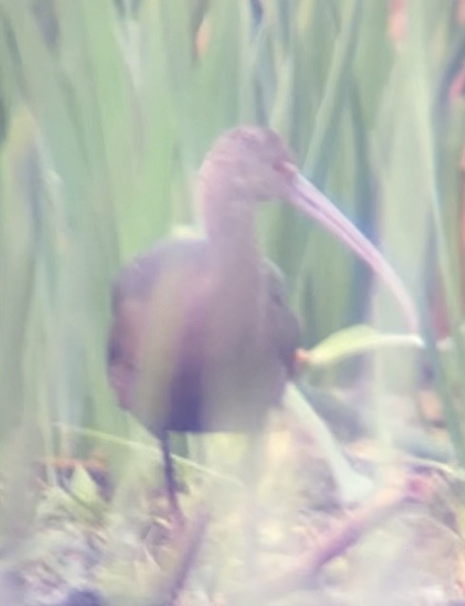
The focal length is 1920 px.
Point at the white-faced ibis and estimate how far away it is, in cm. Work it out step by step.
Pixel: (220, 300)
Endpoints: (168, 491), (285, 149)
Size in the image = √((285 - 168)² + (491 - 149)²) = 361 px
Physical size ≈ 24.5 cm
Distance = focal length · physical size / size in the image = 1920 · 24.5 / 361 = 130.3 cm
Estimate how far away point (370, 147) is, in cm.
129.1
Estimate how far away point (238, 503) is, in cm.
131.6
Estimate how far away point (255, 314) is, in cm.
130.0
